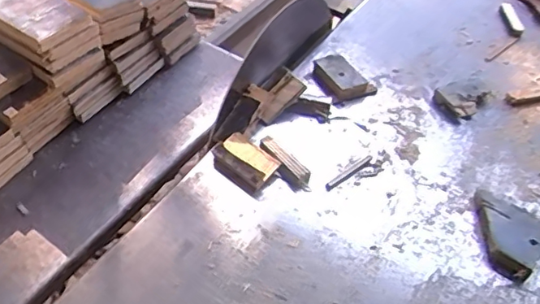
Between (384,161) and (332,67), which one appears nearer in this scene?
(384,161)

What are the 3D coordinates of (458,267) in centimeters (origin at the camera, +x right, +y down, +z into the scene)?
(16.1, 9.9, 50.0)

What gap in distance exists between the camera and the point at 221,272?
1.559 feet

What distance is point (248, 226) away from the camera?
50.9 centimetres

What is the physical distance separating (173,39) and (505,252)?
40.2 cm

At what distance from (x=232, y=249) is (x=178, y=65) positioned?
9.98 inches

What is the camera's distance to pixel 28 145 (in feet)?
1.701

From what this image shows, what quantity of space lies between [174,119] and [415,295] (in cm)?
29.1

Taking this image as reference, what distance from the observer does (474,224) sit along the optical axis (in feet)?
1.746

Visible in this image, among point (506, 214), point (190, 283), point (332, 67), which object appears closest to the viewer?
point (190, 283)

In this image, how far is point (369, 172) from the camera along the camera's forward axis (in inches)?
22.37

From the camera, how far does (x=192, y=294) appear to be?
0.460 m

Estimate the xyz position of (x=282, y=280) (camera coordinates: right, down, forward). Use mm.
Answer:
(9, 107, 472)

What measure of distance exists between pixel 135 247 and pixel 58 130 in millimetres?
161

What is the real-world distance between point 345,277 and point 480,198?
0.525 feet

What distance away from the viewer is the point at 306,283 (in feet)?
1.548

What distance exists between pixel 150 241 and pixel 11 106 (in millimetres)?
174

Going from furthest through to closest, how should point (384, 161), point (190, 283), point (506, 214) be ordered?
point (384, 161)
point (506, 214)
point (190, 283)

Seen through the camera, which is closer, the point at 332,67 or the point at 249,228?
the point at 249,228

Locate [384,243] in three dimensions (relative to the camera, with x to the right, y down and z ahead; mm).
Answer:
(101, 81, 510)

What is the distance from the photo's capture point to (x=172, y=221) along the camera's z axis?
0.507m

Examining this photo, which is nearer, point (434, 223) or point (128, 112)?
point (434, 223)

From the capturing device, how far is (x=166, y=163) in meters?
0.550
